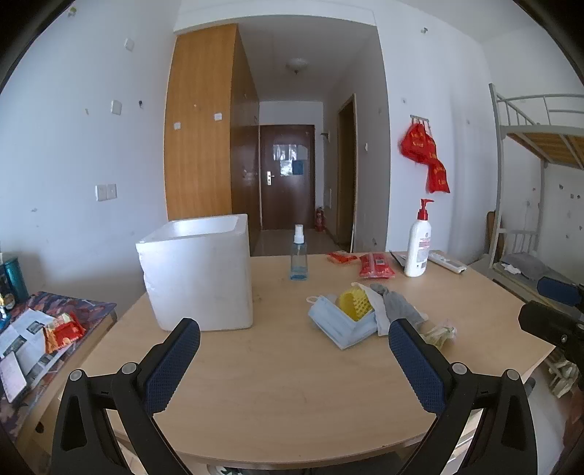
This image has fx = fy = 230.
depth of the surface at (311, 377) (metres): 0.25
depth of the surface at (397, 220) (metres): 1.71
depth of the surface at (369, 110) (metres): 1.76
depth of the surface at (390, 121) (metres): 1.45
depth of the surface at (448, 183) (metres): 1.62
depth of the surface at (141, 141) (metres): 1.16
distance between the surface at (311, 377) and the surface at (151, 126) (metres): 1.85
the surface at (151, 126) camera distance (metres): 1.24
